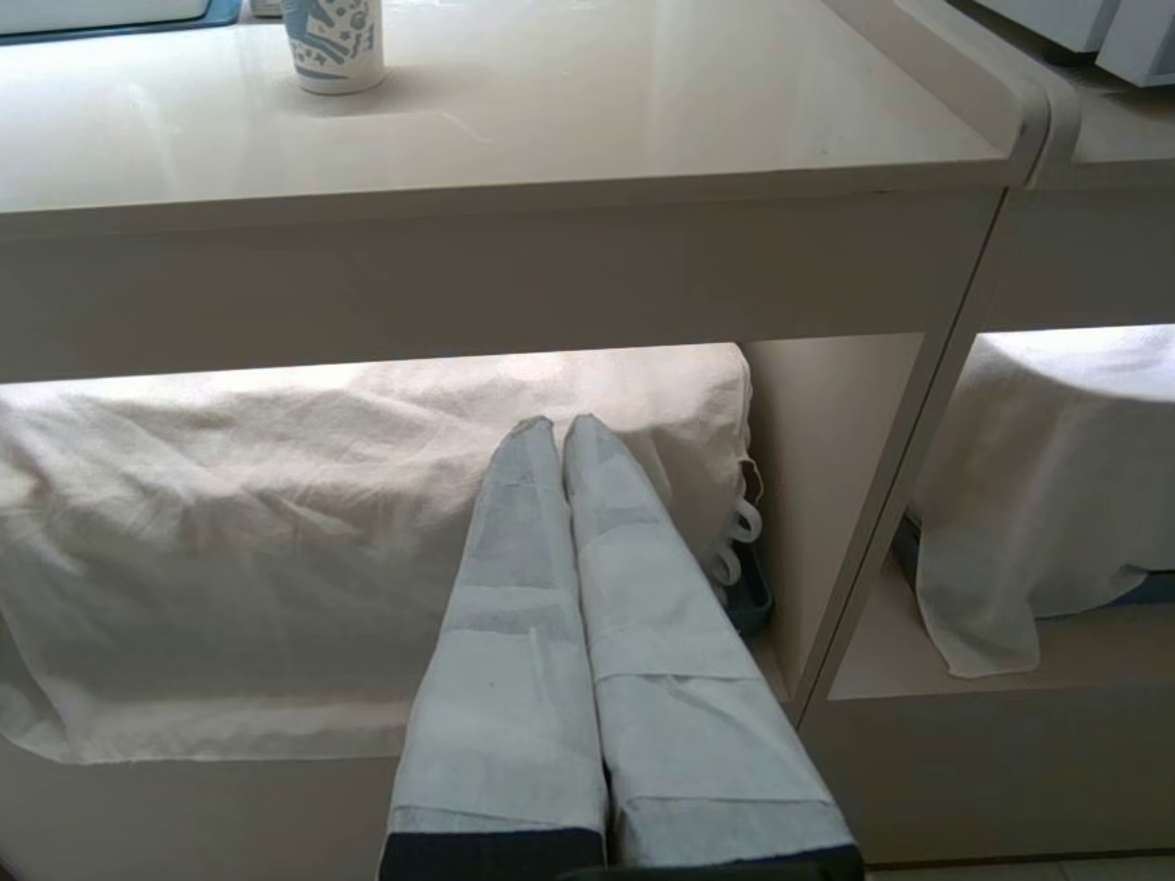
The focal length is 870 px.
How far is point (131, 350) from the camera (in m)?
0.483
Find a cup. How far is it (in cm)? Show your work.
Position in the image: (355, 65)
Edges: (291, 47), (381, 47)
Size in the image = 381 - 291 = 90 px
Real size ≈ 5.3 cm
Depth = focal length · real size / size in the image = 870 · 5.3 / 90 = 51.2 cm
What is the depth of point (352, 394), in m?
0.771
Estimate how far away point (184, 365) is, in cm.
49.4
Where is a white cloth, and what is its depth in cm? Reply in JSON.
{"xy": [1138, 452], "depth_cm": 71.3}
